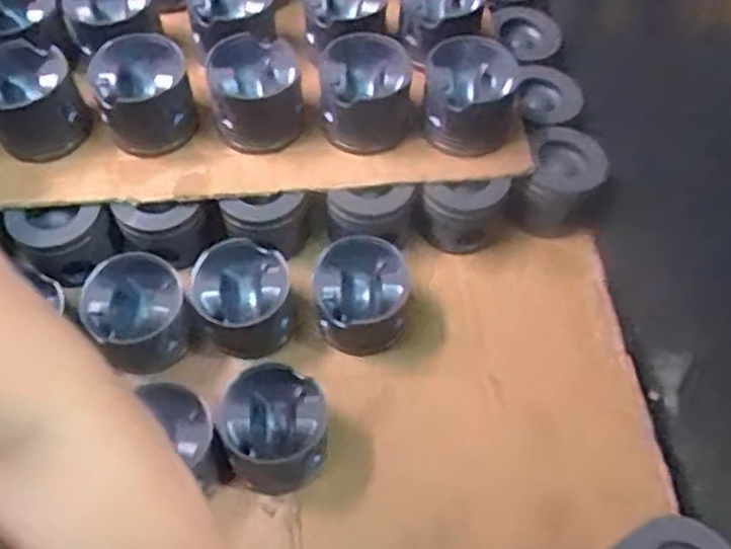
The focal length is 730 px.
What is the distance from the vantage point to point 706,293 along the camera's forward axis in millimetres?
830

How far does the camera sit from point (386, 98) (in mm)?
688

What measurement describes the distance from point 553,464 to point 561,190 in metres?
0.266

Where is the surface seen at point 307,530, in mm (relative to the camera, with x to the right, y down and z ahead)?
(-49, 215, 613)

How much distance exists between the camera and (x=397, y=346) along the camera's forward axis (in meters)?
0.699

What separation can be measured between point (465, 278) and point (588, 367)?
0.146 meters

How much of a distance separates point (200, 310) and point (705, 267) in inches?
21.87

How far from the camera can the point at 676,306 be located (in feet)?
2.788

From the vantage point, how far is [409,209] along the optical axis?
2.329 feet

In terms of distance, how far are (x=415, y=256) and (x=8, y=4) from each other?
491 millimetres

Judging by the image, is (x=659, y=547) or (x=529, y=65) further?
(x=529, y=65)

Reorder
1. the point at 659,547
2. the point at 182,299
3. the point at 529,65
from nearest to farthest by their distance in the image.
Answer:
the point at 659,547, the point at 182,299, the point at 529,65

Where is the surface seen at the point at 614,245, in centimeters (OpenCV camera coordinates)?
(29.4, -3.4, 86.1)

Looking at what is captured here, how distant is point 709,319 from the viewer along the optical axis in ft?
2.752

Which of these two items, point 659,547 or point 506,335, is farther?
point 506,335

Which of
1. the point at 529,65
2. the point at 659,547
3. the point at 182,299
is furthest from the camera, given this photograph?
the point at 529,65

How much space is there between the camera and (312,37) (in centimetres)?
75.8

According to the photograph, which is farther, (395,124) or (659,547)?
(395,124)

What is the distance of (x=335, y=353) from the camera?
695 mm

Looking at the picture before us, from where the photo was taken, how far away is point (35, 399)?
234mm

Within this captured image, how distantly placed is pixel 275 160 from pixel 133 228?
15.0 cm

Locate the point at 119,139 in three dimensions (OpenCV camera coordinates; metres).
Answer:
(-0.240, -0.132, 0.711)

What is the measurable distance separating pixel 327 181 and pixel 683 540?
1.389 feet
